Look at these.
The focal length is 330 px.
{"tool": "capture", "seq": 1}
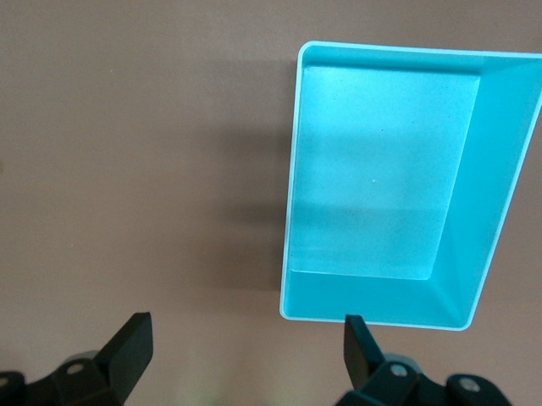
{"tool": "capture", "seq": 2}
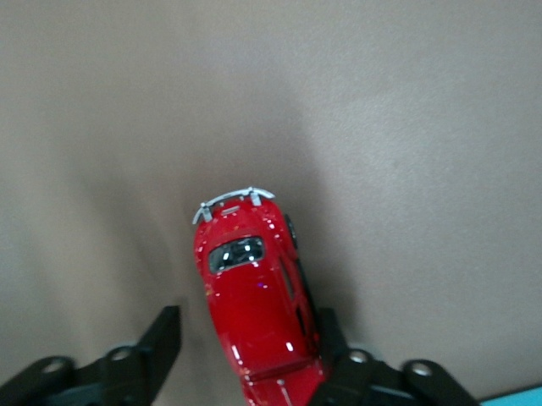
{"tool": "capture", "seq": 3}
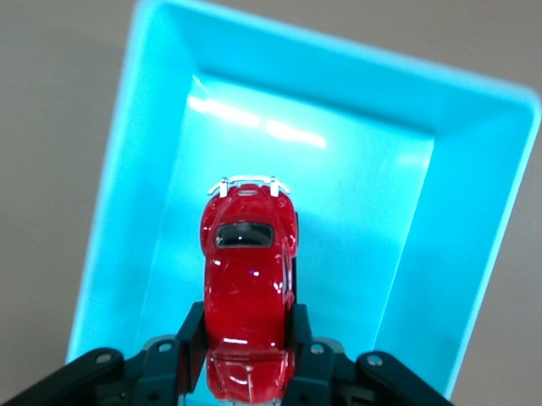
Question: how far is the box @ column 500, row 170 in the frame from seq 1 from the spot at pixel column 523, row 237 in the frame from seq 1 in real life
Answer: 17.4 centimetres.

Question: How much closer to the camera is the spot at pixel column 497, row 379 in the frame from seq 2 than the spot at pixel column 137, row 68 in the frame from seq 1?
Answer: 25.4 centimetres.

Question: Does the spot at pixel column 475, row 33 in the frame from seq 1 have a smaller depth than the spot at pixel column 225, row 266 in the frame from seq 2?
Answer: Nope.

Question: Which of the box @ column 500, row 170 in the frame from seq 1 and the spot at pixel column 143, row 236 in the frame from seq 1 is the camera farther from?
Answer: The spot at pixel column 143, row 236 in the frame from seq 1.

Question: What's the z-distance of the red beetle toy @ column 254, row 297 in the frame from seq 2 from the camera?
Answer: 12.9 centimetres.

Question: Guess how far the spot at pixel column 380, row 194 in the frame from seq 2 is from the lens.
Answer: 15.6 centimetres.

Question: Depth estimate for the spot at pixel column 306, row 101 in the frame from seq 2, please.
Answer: 15.4 centimetres.

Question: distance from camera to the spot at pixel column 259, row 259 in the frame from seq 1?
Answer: 49.7 centimetres.

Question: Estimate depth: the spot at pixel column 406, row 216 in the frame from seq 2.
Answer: 15.6 centimetres.

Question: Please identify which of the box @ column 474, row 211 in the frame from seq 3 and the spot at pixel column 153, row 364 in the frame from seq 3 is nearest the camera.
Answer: The spot at pixel column 153, row 364 in the frame from seq 3.

